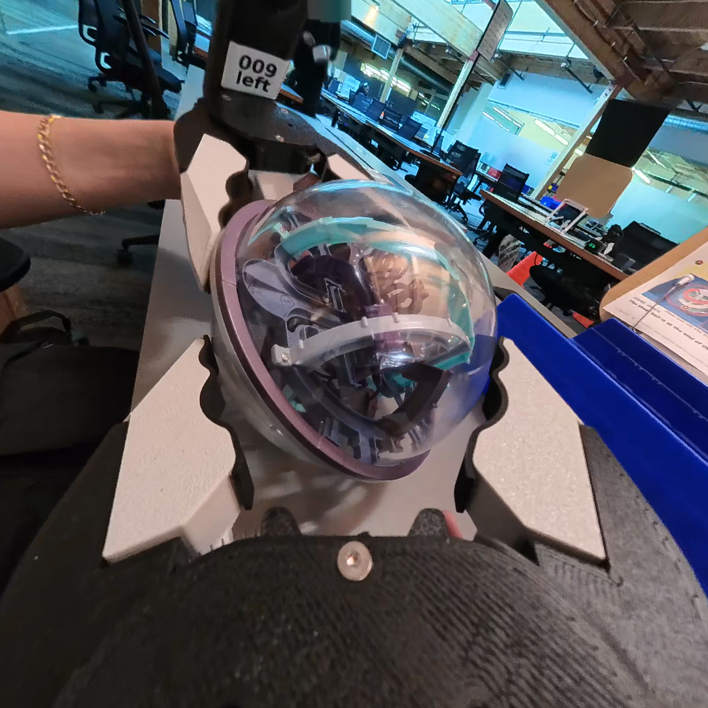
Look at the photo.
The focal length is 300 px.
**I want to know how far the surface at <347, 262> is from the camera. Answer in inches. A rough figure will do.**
4 inches.

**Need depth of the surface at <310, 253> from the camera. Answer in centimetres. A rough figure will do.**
12 centimetres.

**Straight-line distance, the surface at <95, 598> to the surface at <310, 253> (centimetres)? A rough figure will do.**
11 centimetres.

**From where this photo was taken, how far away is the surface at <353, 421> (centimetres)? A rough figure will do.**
11 centimetres.

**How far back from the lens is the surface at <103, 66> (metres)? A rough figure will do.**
2.33 metres.

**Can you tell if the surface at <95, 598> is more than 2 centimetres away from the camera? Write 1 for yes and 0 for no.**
1

